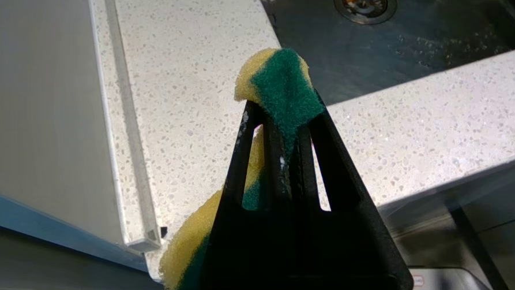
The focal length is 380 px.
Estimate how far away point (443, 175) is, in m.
0.30
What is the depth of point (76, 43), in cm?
29.4
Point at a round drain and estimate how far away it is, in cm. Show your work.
Location: (365, 2)
Edges: (334, 0), (396, 0)
Size in the image = 396 - 334 = 62 px
True size ~ 11.4 cm
Distance from the camera = focal length * true size / size in the image = 380 * 11.4 / 62 = 69.9 cm
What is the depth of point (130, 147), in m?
0.30
